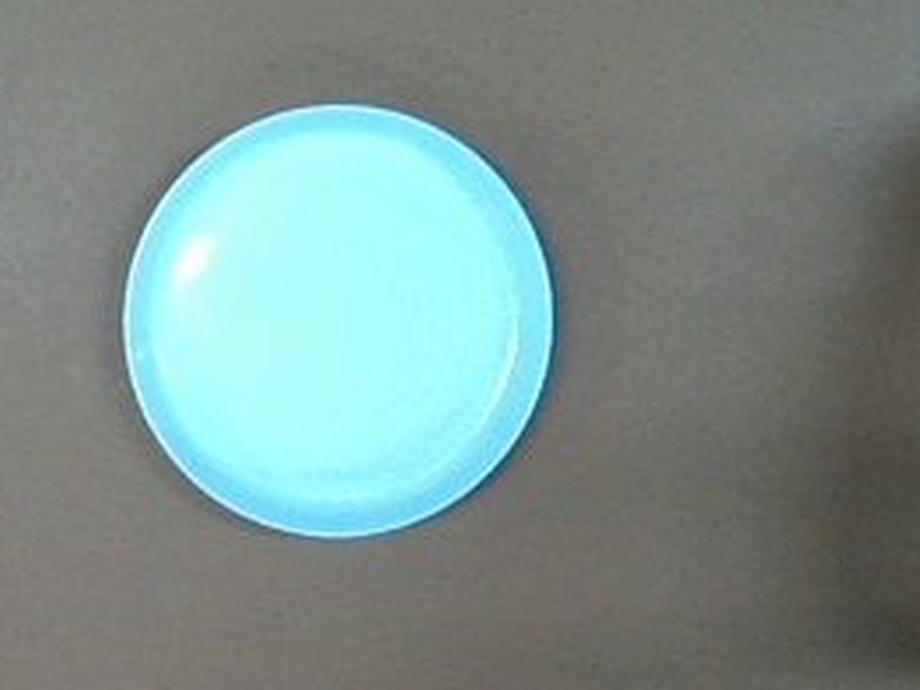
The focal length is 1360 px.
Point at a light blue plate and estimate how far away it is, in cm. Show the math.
Position in the image: (337, 302)
Edges: (339, 106), (339, 537)
Size in pixels = 537 − 106 = 431 px
Real size ≈ 18.7 cm
Depth = focal length × real size ÷ size in pixels = 1360 × 18.7 ÷ 431 = 59.0 cm
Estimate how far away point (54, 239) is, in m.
0.61
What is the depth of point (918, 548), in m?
0.61
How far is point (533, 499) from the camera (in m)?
0.62
